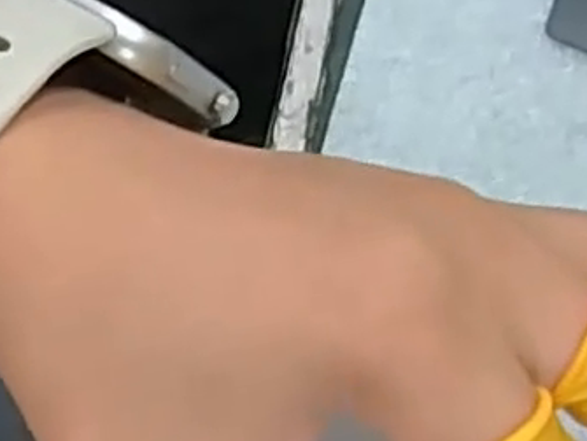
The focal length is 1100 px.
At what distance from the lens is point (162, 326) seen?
0.496 ft

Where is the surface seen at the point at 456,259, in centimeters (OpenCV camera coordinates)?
(2.2, 0.5, 15.2)

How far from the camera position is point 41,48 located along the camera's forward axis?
0.591 ft

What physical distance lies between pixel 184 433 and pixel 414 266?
0.126 feet

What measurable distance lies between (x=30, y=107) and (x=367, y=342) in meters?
0.07

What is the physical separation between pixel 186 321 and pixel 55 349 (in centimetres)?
2.3

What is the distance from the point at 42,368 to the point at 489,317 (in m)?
0.07

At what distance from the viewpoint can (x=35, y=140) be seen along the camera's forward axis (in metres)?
0.17

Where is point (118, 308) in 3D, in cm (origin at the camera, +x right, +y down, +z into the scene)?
(-2.4, 1.2, 15.4)

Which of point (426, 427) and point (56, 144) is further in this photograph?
point (56, 144)

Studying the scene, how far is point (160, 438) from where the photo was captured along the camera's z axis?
0.496ft

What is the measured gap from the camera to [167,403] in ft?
0.49

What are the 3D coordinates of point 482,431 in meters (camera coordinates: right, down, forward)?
(0.025, 0.028, 0.147)

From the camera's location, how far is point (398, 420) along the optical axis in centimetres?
14.8

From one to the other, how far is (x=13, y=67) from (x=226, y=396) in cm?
6.8

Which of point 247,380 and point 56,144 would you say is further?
point 56,144

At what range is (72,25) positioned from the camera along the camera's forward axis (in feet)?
0.60

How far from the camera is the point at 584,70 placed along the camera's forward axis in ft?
0.96

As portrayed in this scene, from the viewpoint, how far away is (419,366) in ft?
0.47
